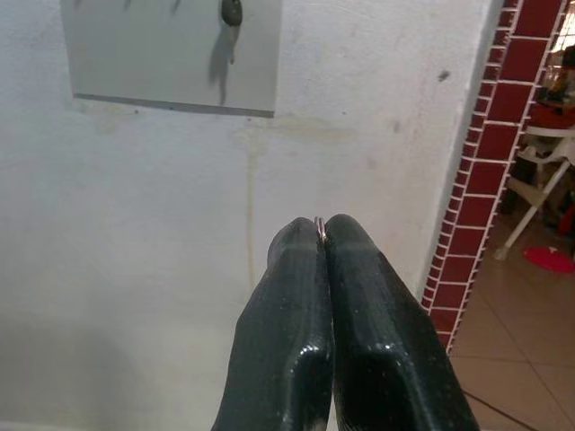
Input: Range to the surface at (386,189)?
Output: The surface at (386,189) appears at a camera distance of 54.5 cm.
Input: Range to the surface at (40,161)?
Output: The surface at (40,161) appears at a camera distance of 56.3 cm.
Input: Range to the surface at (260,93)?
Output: The surface at (260,93) appears at a camera distance of 50.2 cm.
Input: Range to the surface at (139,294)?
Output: The surface at (139,294) appears at a camera distance of 64.6 cm.
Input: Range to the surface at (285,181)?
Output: The surface at (285,181) appears at a camera distance of 54.9 cm.
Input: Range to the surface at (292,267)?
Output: The surface at (292,267) appears at a camera distance of 7.0 cm.
